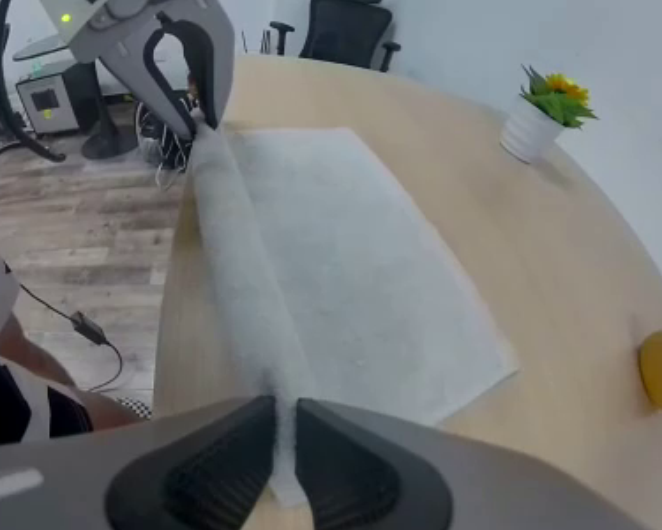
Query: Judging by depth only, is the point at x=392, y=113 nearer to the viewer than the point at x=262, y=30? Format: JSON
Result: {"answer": true}
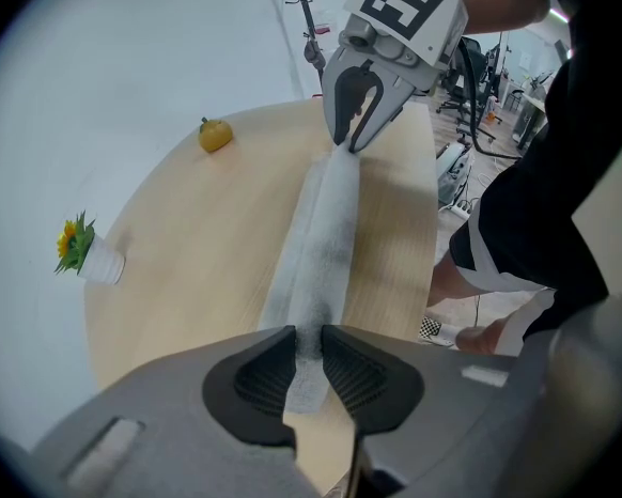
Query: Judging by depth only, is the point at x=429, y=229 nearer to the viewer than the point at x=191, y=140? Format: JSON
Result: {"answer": true}
